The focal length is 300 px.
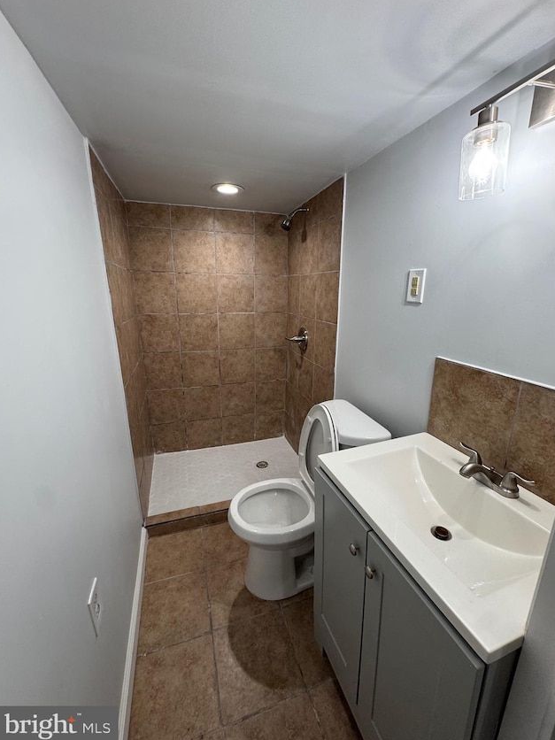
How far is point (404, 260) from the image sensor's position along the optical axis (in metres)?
1.28

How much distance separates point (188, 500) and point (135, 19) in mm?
2233

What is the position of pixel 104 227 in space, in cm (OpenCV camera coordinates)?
(-83, -69, 146)

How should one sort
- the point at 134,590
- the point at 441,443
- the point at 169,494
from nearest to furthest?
the point at 441,443, the point at 134,590, the point at 169,494

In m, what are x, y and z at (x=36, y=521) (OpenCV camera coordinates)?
(-0.51, 0.32, 0.65)

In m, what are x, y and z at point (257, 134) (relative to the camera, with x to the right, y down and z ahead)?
(-0.08, -0.95, 1.22)

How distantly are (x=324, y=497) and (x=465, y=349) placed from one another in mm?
715

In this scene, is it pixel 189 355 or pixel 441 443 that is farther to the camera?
pixel 189 355

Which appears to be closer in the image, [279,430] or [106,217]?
[106,217]

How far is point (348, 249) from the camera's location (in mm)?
1668

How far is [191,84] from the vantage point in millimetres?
927

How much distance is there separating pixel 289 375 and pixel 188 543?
4.85 feet

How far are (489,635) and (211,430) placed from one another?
2420mm

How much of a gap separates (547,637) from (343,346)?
141cm

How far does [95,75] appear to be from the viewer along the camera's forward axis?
896 mm

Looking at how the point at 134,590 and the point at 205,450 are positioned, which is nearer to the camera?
the point at 134,590

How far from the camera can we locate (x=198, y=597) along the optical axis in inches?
60.0

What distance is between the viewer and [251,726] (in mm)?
1073

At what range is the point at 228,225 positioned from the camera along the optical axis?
235 cm

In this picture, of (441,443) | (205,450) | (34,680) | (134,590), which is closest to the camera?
(34,680)

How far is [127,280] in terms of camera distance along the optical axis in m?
1.99

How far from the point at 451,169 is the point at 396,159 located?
0.32 metres

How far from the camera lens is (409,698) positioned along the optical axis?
2.40 feet
